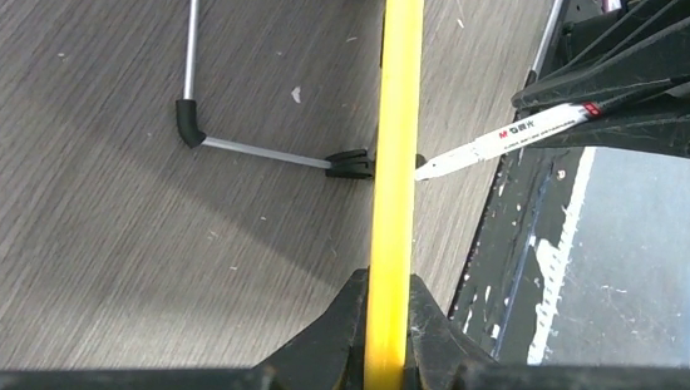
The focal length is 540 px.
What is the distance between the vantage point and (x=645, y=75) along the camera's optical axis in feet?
0.62

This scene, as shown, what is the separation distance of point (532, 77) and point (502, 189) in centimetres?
12.6

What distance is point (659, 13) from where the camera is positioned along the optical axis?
0.677ft

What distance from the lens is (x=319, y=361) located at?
0.274ft

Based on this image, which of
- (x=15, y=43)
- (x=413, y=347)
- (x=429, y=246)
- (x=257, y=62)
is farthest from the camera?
(x=429, y=246)

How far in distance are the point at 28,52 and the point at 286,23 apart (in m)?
0.15

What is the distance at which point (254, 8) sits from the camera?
0.34 m

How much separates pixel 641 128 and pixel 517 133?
4.7 centimetres

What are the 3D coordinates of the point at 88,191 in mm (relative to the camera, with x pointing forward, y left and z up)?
(275, 124, 1)

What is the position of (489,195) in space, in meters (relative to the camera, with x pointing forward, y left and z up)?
(0.464, -0.127, 0.000)

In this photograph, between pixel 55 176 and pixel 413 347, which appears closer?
pixel 413 347

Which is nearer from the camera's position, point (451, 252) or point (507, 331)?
point (451, 252)

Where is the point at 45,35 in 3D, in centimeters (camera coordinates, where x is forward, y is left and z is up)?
(27.2, 14.1, 7.5)

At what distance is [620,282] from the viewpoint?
0.58 meters

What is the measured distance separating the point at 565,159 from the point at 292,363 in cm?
51.2

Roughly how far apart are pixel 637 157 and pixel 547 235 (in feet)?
0.75

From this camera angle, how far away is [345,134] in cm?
37.3

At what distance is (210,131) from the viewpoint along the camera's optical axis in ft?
1.04

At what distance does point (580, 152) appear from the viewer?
0.56 metres

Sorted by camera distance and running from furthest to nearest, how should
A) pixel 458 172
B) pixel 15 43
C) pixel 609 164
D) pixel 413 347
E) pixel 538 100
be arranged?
pixel 609 164 > pixel 458 172 > pixel 15 43 > pixel 538 100 > pixel 413 347

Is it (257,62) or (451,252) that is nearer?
(257,62)

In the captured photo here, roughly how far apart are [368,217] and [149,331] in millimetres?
159

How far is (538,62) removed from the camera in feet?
1.73
